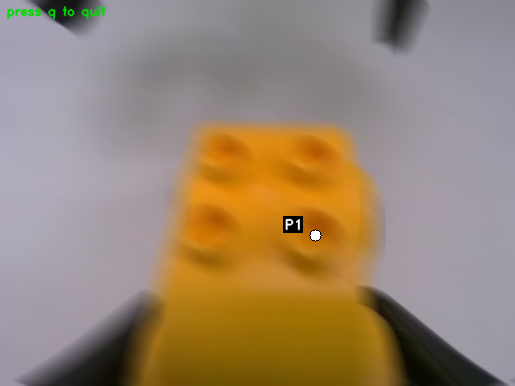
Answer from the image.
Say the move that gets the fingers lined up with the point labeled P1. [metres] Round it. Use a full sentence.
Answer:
The gripper is lined up with the point labeled P1 once it moves 0.01 m to the right and 0.03 m up.
